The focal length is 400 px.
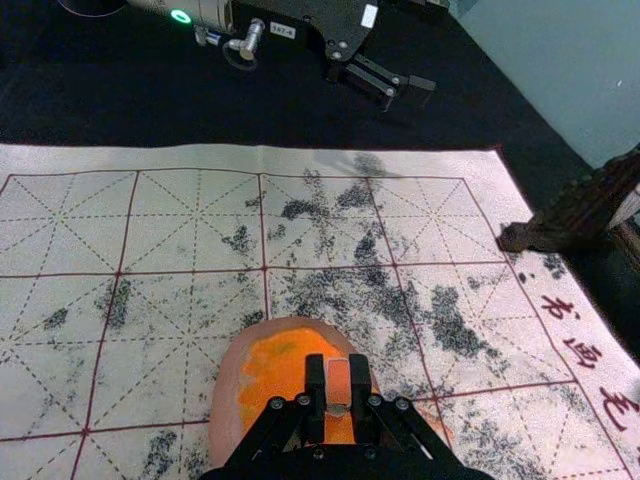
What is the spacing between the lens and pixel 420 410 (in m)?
0.234

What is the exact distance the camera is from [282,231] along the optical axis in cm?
30.6

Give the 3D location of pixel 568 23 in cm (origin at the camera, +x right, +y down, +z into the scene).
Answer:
(28.7, -24.8, 44.6)

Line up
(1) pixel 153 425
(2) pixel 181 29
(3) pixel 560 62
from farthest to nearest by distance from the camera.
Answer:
1. (2) pixel 181 29
2. (3) pixel 560 62
3. (1) pixel 153 425

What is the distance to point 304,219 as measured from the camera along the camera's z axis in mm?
318

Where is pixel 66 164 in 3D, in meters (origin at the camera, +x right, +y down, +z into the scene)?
(-0.206, -0.062, 0.321)

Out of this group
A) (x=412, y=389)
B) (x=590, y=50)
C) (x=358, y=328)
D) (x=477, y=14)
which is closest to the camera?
(x=412, y=389)

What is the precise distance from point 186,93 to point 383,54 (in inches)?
10.82

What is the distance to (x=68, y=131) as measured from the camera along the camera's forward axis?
34.7 centimetres

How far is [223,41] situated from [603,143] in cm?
38.9

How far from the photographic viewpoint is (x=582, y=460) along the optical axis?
22.5cm

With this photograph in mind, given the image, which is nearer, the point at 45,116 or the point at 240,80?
the point at 45,116

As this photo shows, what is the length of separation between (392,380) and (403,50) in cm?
46.9

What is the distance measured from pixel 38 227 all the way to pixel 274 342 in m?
0.193

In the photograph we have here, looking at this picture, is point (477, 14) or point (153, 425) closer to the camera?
point (153, 425)

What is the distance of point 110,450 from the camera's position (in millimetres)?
200

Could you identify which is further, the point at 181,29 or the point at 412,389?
the point at 181,29

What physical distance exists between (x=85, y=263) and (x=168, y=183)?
91 millimetres

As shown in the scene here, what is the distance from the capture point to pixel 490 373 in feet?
0.831

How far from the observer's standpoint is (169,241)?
286mm

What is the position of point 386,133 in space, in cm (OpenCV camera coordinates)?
(7.2, -11.1, 41.1)

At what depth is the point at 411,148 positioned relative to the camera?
40.0cm

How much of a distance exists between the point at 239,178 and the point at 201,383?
0.572 feet
